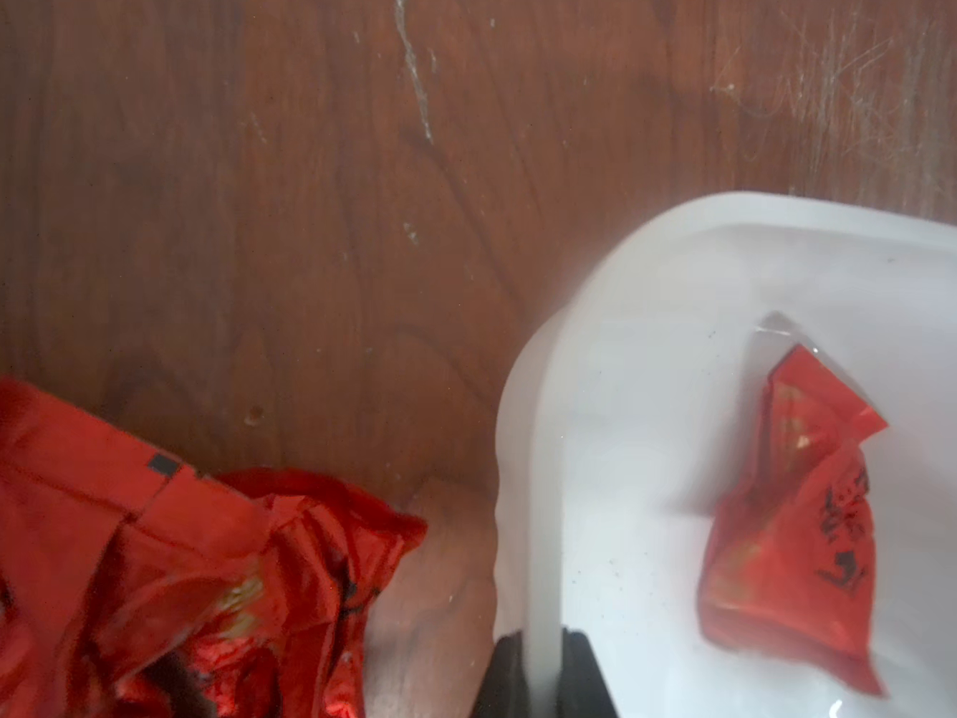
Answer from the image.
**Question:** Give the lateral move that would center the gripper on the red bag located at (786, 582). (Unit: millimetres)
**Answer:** right by 80 mm

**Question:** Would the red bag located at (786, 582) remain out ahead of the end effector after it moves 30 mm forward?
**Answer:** yes

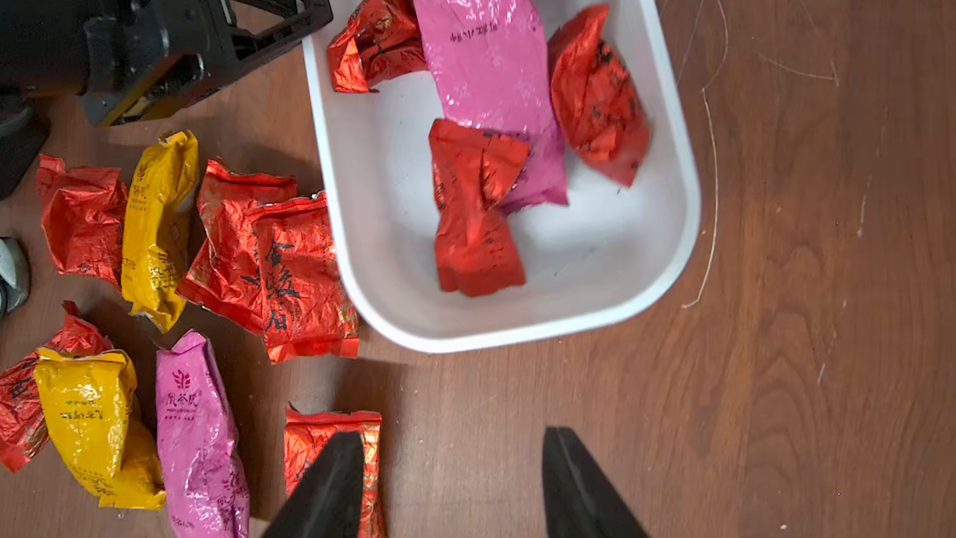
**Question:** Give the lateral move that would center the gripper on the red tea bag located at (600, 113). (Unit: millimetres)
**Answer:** right by 69 mm

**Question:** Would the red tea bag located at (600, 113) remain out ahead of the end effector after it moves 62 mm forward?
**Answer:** yes

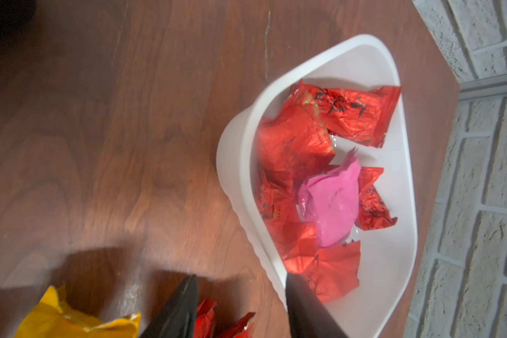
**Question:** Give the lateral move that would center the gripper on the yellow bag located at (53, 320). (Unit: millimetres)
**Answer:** left by 100 mm

